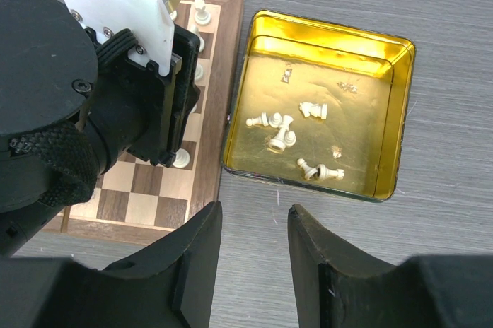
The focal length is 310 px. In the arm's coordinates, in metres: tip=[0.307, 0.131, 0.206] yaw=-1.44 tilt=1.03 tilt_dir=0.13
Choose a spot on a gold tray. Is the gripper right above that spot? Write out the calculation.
Gold tray: at (402, 106)
Spot straight below the gripper: (254, 216)
Error right in the image ≈ 0.152 m
Error up in the image ≈ 0.110 m
Image right, in the arm's axes = (cos(yaw), sin(yaw)) = (cos(-1.44), sin(-1.44)) = (0.130, -0.991)
Image up, in the arm's axes = (-sin(yaw), cos(yaw)) = (0.991, 0.130)
Move = error right * image right + error up * image up = 0.152 * (0.130, -0.991) + 0.110 * (0.991, 0.130) = (0.129, -0.136) m
Goal = tip + move = (0.307, 0.131) + (0.129, -0.136) = (0.436, -0.005) m
Length of the move = sqrt(0.129^2 + (-0.136)^2) = 0.187 m
Lined up (within 0.02 m)? 0.187 >= 0.02, so no
